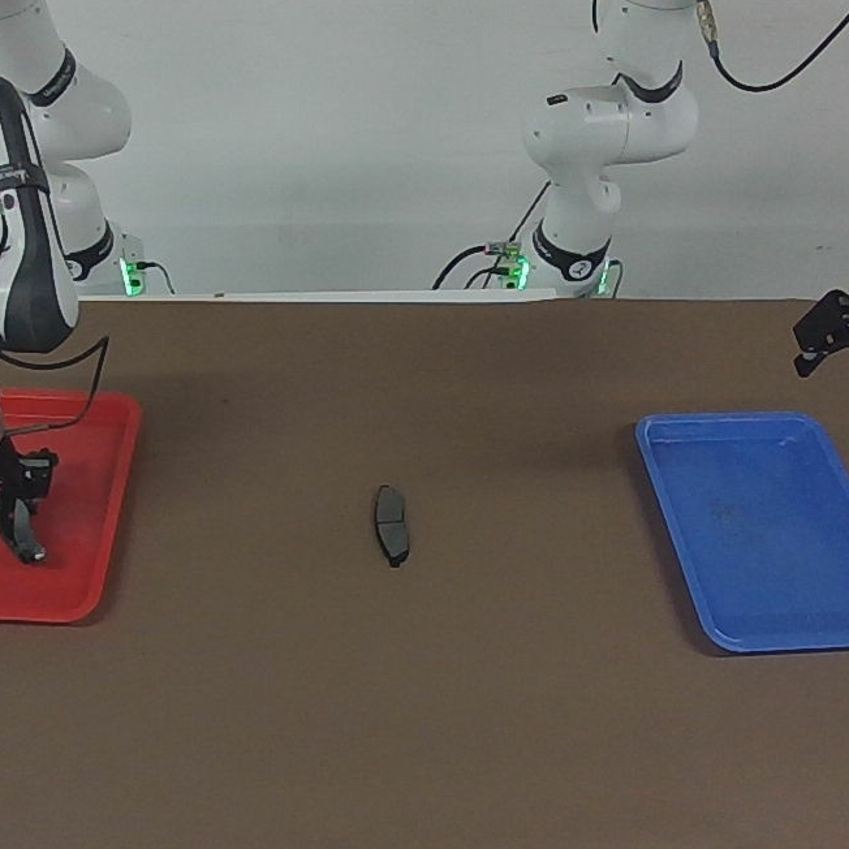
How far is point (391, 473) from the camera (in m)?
1.064
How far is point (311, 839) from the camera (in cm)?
79.8
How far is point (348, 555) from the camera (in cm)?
99.0
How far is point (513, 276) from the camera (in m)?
1.423
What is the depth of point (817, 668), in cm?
91.4
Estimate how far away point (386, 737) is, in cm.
86.0
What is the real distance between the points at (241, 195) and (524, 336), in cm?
88.5
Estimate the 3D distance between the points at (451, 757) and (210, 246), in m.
1.429
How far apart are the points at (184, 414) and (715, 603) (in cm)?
71.9
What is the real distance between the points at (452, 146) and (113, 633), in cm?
131.0
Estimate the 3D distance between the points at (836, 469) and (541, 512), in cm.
39.8
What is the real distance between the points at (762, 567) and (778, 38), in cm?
118.0
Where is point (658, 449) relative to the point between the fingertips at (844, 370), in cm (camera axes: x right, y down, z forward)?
-7.5, 7.8, 26.9
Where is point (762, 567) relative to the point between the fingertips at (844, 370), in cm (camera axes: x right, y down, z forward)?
2.0, 22.2, 18.7
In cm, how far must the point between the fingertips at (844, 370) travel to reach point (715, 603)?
30.6
